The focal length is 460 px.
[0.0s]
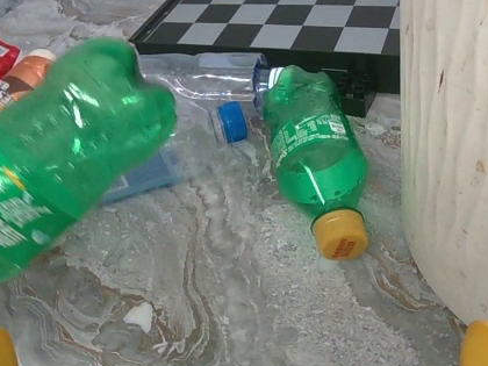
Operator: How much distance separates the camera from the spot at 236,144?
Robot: approximately 16 inches
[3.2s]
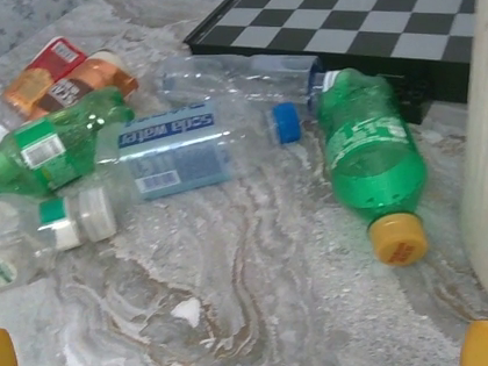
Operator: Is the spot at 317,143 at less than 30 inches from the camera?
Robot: yes
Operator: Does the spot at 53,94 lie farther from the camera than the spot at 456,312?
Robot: yes
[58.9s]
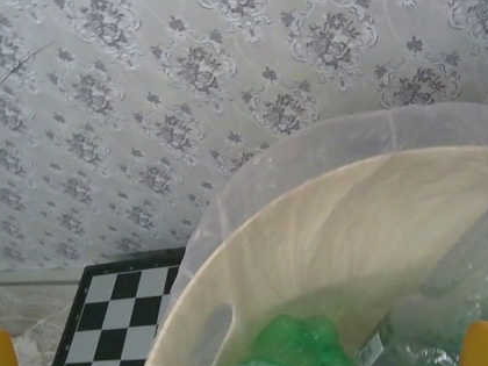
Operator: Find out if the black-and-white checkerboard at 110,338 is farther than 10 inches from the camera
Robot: yes
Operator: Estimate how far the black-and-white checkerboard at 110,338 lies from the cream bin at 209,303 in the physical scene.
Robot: approximately 14 inches
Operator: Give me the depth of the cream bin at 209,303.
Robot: approximately 10 inches
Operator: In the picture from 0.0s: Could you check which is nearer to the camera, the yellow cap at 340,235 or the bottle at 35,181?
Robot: the bottle
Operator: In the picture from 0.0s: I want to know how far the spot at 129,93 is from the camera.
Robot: approximately 7 inches
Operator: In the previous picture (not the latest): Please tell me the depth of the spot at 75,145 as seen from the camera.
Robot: approximately 15 inches
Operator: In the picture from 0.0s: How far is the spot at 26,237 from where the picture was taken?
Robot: approximately 7 inches
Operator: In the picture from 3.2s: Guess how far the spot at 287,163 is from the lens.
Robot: approximately 15 inches
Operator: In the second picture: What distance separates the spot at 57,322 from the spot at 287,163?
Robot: approximately 8 inches
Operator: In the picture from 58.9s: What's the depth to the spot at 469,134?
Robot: approximately 9 inches
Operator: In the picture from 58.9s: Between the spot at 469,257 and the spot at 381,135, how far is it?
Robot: approximately 3 inches
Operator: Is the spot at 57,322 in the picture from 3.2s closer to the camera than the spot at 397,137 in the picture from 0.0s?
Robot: yes
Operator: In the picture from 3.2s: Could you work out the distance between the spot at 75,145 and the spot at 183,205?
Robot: approximately 4 inches
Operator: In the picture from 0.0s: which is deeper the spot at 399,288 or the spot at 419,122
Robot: the spot at 399,288
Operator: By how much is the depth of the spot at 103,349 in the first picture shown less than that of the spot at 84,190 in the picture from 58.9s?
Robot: 11 inches
